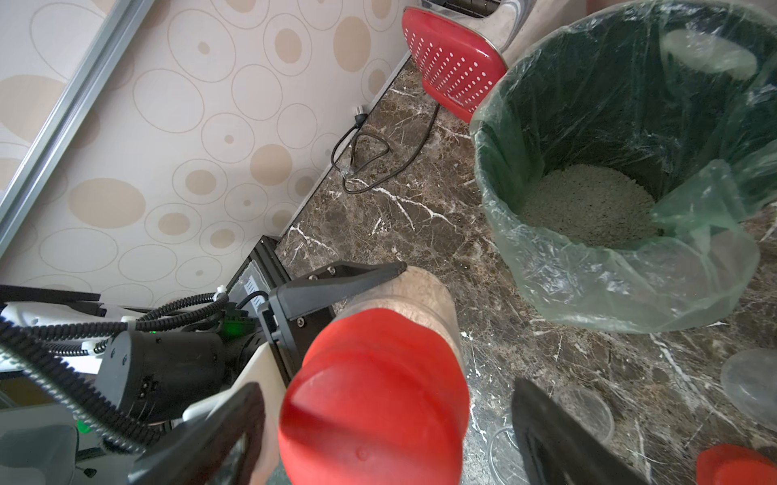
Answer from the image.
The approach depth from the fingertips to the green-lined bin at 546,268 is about 11 centimetres.
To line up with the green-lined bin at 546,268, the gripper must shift right.
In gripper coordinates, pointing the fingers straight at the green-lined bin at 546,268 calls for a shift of 12 centimetres to the right and 2 centimetres down.
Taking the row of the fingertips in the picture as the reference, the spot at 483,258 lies above it.
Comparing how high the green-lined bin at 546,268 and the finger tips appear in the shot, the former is higher.
